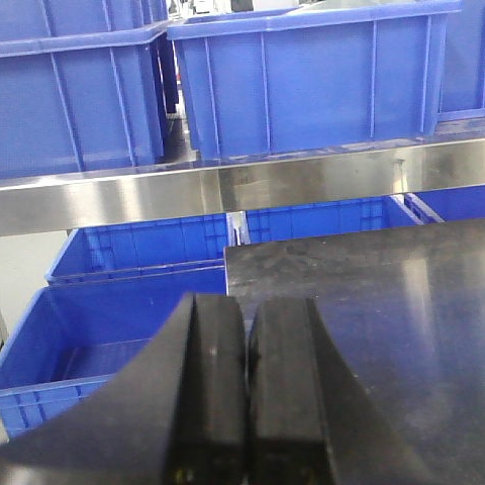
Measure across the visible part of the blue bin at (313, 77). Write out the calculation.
Actual span: about 32.5 cm
Opposite edges: (183, 90), (442, 66)
Span in pixels = sqrt((442 - 183)^2 + (90 - 66)^2) = 260 px
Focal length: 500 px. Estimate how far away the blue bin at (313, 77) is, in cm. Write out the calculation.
Depth = focal length * actual span / span in pixels = 500 * 32.5 / 260 = 62.5 cm
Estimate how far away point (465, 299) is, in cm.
47.5
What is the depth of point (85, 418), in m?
0.068
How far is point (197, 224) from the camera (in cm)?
146.7
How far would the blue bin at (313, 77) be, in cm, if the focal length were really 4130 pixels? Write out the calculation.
Depth = focal length * actual span / span in pixels = 4130 * 32.5 / 260 = 516.2 cm
